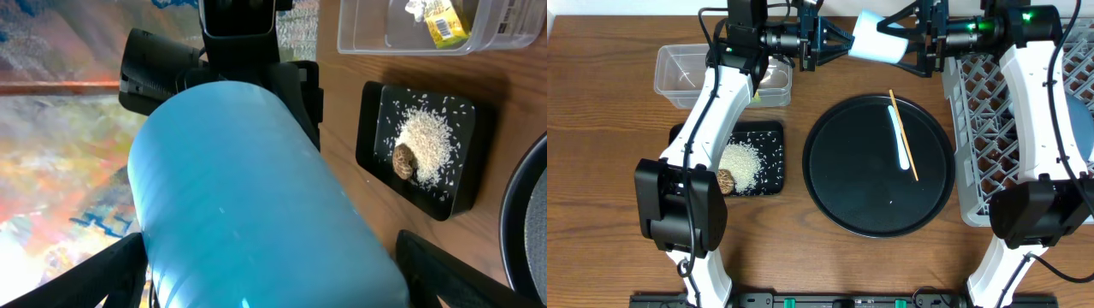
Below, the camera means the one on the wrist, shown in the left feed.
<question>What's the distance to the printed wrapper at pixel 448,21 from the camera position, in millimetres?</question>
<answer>375 mm</answer>
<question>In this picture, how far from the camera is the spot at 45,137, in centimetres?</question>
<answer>86.0 cm</answer>
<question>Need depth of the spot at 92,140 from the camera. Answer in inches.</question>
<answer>35.3 in</answer>
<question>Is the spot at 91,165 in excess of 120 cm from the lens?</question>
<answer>no</answer>
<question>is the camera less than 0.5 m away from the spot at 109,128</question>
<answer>no</answer>
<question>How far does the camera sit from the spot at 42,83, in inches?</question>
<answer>31.7 in</answer>
